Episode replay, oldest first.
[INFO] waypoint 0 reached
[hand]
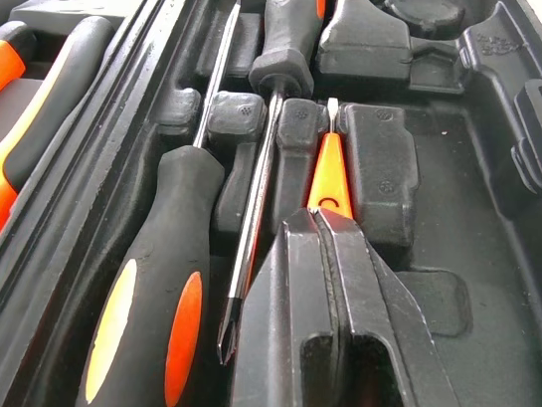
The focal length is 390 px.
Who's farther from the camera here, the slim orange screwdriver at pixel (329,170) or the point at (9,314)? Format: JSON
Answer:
{"answer": "slim orange screwdriver at pixel (329,170)"}
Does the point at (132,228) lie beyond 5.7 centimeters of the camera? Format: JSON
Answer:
{"answer": true}
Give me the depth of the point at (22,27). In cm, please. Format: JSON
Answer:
{"answer_cm": 15.5}
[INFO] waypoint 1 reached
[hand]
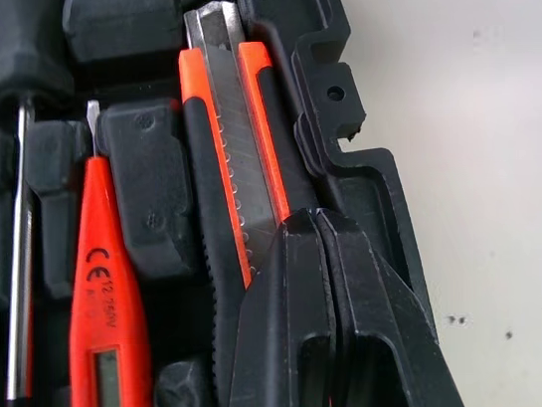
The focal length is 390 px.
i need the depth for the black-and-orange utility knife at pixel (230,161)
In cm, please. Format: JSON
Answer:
{"answer_cm": 10.8}
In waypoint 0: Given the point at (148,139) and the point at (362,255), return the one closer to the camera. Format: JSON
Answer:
{"answer": "point at (362,255)"}
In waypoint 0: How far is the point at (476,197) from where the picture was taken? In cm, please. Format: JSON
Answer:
{"answer_cm": 12.6}
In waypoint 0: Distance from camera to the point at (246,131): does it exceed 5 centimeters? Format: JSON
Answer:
{"answer": true}
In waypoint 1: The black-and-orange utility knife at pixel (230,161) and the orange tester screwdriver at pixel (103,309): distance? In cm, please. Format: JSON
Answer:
{"answer_cm": 4.9}
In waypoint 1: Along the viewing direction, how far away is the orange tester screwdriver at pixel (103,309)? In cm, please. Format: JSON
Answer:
{"answer_cm": 9.4}
